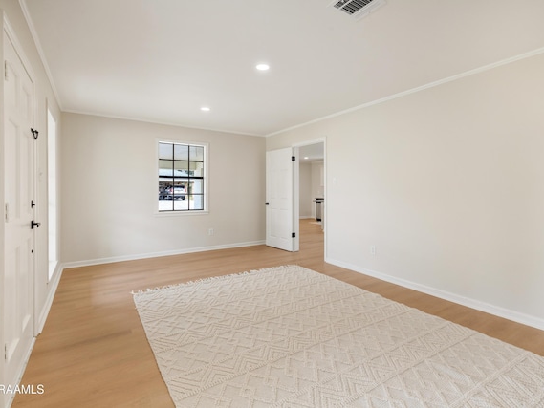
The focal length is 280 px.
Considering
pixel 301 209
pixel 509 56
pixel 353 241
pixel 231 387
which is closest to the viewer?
pixel 231 387

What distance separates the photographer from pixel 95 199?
15.2 ft

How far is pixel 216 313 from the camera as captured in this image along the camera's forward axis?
2.84 meters

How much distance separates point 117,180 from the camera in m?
4.83

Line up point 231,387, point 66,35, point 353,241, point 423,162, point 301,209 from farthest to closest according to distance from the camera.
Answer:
point 301,209
point 353,241
point 423,162
point 66,35
point 231,387

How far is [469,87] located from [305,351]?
3156 mm

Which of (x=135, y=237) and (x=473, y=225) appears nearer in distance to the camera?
(x=473, y=225)

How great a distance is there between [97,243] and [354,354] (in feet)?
14.5

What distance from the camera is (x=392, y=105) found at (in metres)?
3.83

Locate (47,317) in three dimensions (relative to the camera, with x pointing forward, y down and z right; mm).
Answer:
(2701, 1121, -2216)

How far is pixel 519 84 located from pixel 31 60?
433 cm

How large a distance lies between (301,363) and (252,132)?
4989mm

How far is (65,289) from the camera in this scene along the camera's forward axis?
137 inches

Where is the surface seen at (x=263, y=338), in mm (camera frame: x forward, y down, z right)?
(2366, 1139, -75)

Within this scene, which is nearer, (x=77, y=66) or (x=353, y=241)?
(x=77, y=66)

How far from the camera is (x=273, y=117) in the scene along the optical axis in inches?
192

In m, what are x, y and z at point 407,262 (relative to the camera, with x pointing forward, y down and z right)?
(3.70, 0.76, 1.77)

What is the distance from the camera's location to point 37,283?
244 cm

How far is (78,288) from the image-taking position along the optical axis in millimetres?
3536

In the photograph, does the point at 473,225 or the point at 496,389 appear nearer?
the point at 496,389

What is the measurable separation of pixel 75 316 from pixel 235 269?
2.17m

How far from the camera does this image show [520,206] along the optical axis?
108 inches

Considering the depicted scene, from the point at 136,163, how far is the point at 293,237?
10.8 feet
